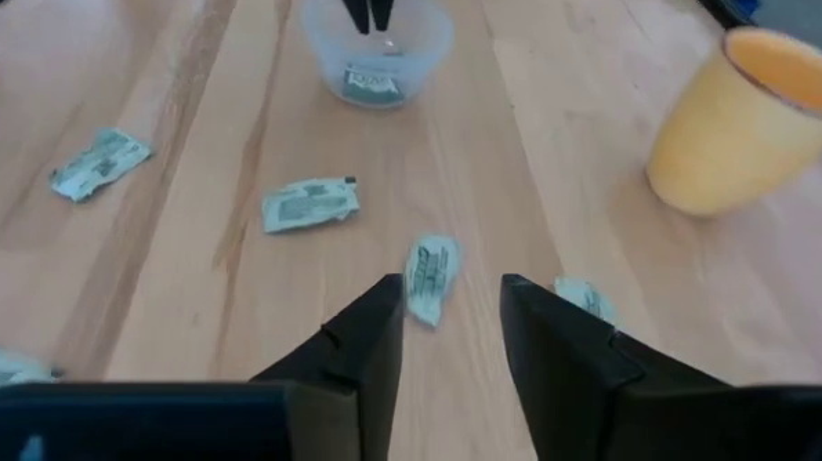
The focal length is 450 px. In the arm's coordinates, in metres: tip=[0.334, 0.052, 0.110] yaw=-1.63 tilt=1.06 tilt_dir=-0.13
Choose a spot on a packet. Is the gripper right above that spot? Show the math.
Packet: at (433, 271)
Where the gripper would land: (397, 424)
Error right in the image ≈ 0.018 m
Error up in the image ≈ 0.081 m
Image right, in the arm's axes = (cos(yaw), sin(yaw)) = (cos(-1.63), sin(-1.63)) = (-0.059, -0.998)
Image up, in the arm's axes = (-sin(yaw), cos(yaw)) = (0.998, -0.059)
Move = error right × image right + error up × image up = 0.018 × (-0.059, -0.998) + 0.081 × (0.998, -0.059) = (0.080, -0.023) m
Goal = tip + move = (0.334, 0.052) + (0.080, -0.023) = (0.414, 0.029) m
Length of the move = √(0.080² + (-0.023)²) = 0.083 m
Lined up (within 0.02 m)? 0.083 ≥ 0.02, so no
